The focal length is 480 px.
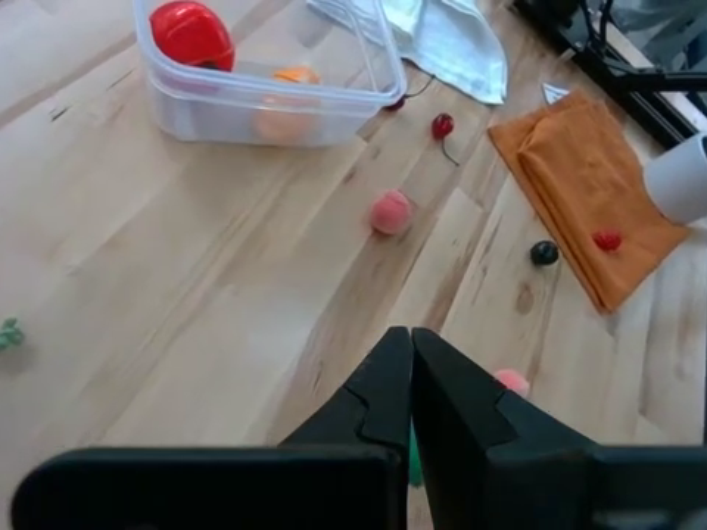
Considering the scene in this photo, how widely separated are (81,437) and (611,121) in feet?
2.189

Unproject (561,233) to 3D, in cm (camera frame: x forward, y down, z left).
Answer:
(48.3, -3.3, -21.5)

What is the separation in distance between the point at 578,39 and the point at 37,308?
0.683 m

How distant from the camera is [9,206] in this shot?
0.277 m

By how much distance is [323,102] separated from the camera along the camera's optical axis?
1.011ft

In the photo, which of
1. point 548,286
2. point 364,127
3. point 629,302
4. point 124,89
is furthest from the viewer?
point 629,302

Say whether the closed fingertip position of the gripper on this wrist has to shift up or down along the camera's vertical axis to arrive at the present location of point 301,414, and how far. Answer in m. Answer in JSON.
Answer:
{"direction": "down", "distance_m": 0.075}

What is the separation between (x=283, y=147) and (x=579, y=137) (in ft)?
1.237

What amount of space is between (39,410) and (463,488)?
25.7 centimetres

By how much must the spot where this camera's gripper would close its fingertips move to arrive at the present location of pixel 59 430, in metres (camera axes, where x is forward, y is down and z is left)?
(0.140, 0.065, 0.165)

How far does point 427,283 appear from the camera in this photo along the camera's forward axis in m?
0.387

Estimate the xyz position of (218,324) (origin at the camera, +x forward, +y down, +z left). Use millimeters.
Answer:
(303, 37, 84)

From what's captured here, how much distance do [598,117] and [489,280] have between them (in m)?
0.334

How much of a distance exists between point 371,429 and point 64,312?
26.4cm

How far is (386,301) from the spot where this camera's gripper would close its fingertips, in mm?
255

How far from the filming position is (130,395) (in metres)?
0.268

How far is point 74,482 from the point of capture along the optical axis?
35 mm

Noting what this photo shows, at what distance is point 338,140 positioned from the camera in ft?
1.244

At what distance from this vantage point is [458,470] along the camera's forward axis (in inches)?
2.66

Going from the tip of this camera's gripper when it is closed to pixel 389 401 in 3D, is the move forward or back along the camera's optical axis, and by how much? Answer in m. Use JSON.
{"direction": "back", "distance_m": 0.039}

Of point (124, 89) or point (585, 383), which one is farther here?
point (585, 383)

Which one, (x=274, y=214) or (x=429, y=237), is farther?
(x=429, y=237)

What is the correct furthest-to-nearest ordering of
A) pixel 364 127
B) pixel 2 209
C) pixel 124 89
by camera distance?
pixel 364 127 → pixel 124 89 → pixel 2 209

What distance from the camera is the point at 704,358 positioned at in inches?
20.50

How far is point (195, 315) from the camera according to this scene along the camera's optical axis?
29.9 cm

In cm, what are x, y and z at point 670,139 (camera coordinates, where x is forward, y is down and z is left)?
(66.9, -18.3, -46.2)

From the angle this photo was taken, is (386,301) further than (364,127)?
No
